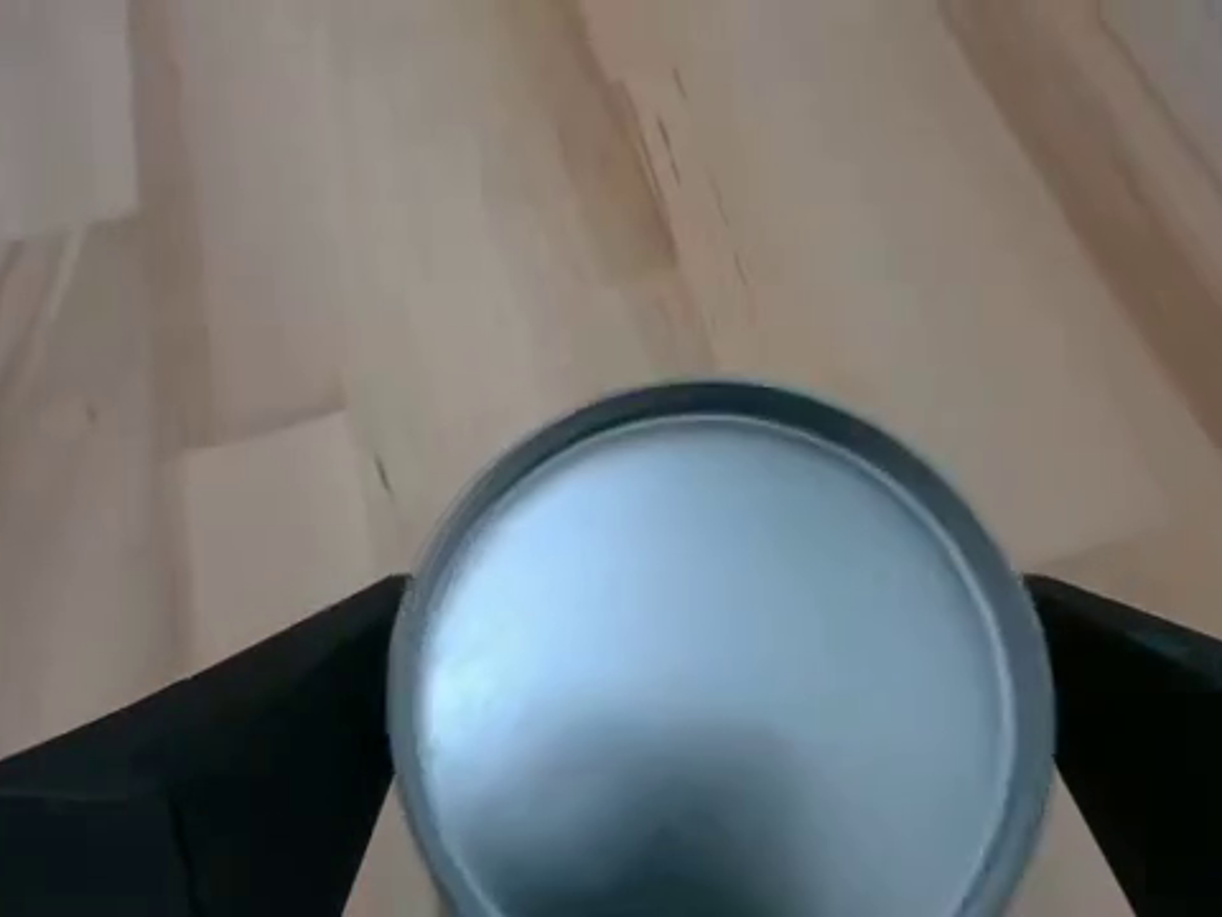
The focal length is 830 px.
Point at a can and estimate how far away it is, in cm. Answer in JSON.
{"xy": [721, 686], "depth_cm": 8.5}
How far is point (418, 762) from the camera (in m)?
0.08
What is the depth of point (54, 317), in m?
0.21
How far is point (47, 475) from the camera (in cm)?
19.8
